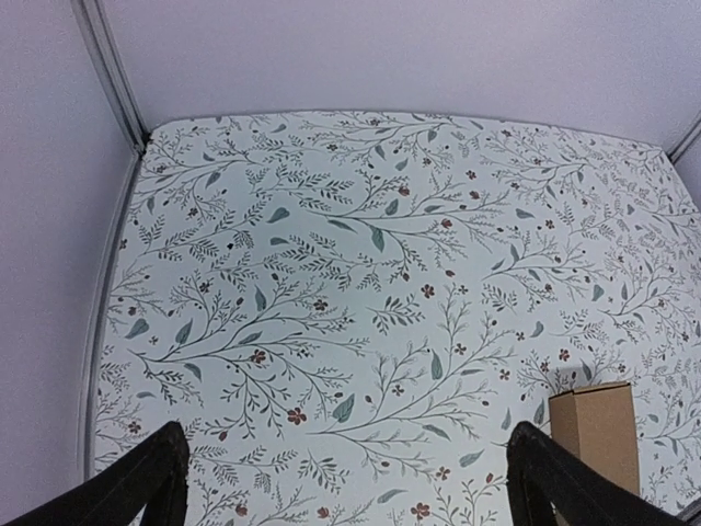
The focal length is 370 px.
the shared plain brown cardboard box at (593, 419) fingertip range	368 millimeters.
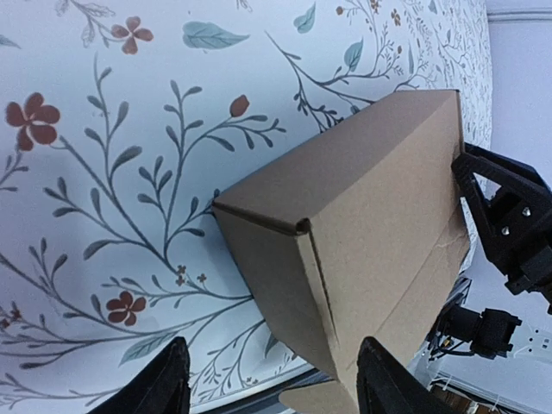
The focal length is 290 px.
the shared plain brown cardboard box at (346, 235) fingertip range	49 millimeters.
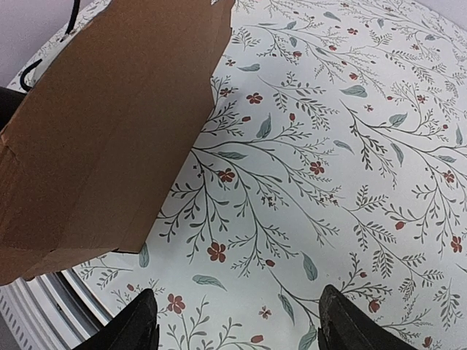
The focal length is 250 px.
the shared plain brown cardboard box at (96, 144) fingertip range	94 millimeters.
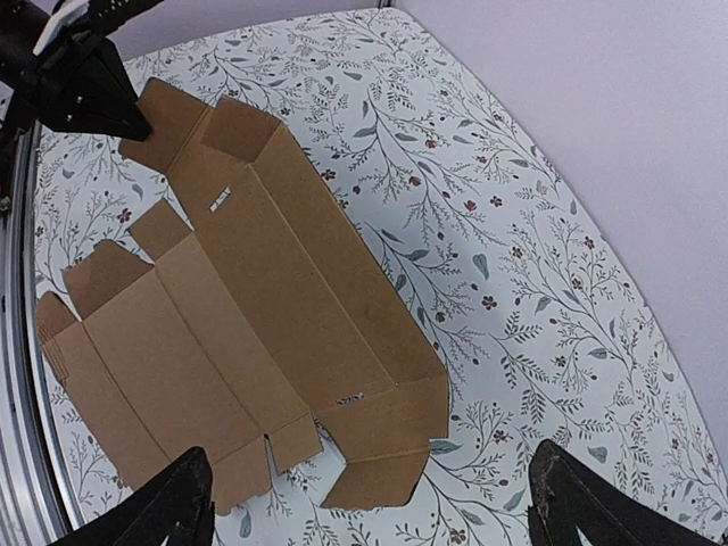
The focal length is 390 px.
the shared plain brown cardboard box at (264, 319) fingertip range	216 millimeters.
